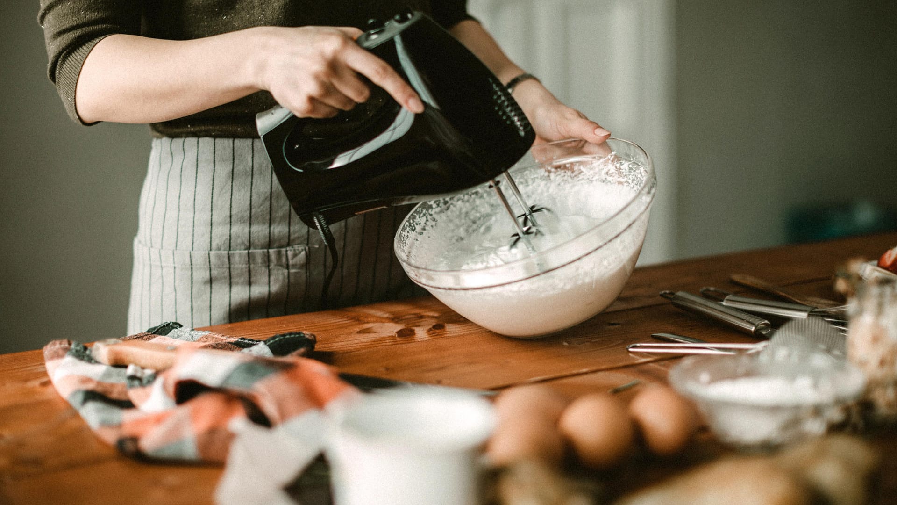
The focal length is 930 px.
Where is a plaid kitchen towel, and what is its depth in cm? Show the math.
Pixel: (197, 393)
Edges: (63, 395), (353, 387)
Apparent size = sqrt((353 - 63)**2 + (395 - 387)**2) = 290 px
Actual size ~ 19.7 cm
Distance from the camera = focal length * actual size / apparent size = 930 * 19.7 / 290 = 63.2 cm
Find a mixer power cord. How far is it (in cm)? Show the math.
Pixel: (333, 253)
Edges: (323, 216), (326, 307)
Apparent size = sqrt((326 - 323)**2 + (307 - 216)**2) = 91 px
Actual size ~ 8.3 cm
Distance from the camera = focal length * actual size / apparent size = 930 * 8.3 / 91 = 84.8 cm
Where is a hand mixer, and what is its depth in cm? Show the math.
Pixel: (403, 137)
Edges: (277, 175), (514, 103)
Apparent size = sqrt((514 - 277)**2 + (175 - 103)**2) = 248 px
Actual size ~ 19.9 cm
Distance from the camera = focal length * actual size / apparent size = 930 * 19.9 / 248 = 74.6 cm
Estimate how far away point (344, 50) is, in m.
0.701
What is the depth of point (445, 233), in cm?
88.0
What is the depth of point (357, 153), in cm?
76.8
